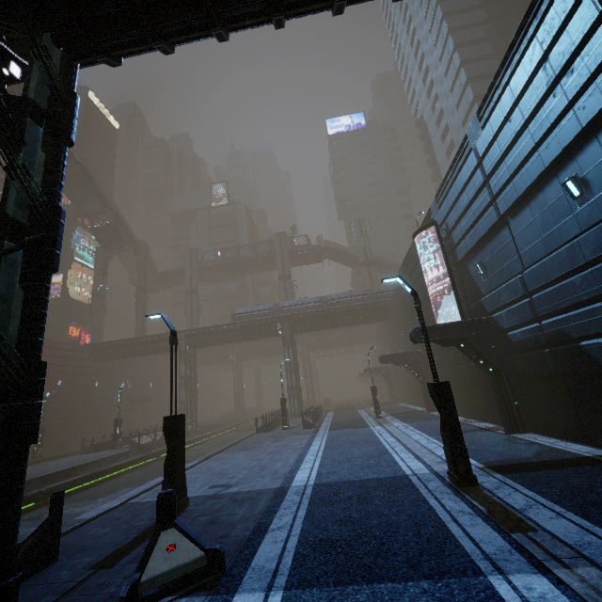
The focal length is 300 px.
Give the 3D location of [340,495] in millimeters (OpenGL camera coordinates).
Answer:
(1025, -5099, -7902)

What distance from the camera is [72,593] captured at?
4.94 m

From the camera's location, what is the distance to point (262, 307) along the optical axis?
38406mm

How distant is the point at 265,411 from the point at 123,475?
44.7 metres

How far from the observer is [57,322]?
157ft

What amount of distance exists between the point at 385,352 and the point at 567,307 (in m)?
37.1

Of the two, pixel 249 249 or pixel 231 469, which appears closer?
pixel 231 469

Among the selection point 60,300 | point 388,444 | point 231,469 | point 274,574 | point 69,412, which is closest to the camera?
point 274,574

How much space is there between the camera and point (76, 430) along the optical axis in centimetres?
3638

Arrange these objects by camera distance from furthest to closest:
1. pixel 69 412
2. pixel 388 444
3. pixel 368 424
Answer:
pixel 69 412 > pixel 368 424 > pixel 388 444

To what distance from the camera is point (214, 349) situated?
5384 cm

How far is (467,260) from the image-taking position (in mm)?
15617

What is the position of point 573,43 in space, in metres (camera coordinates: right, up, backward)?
(7.03, 6.64, -7.77)

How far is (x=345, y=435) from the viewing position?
17.5 meters

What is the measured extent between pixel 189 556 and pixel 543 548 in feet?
17.9

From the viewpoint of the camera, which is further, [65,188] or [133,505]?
[65,188]

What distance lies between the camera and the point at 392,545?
5160 mm

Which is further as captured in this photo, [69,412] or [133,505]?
[69,412]

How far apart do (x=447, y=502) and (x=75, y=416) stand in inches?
1714

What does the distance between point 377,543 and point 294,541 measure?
61.5 inches

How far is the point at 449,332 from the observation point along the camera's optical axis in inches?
540

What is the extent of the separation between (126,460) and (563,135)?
93.8 ft

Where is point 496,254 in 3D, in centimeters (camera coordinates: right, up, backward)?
(840, 200, -1295)
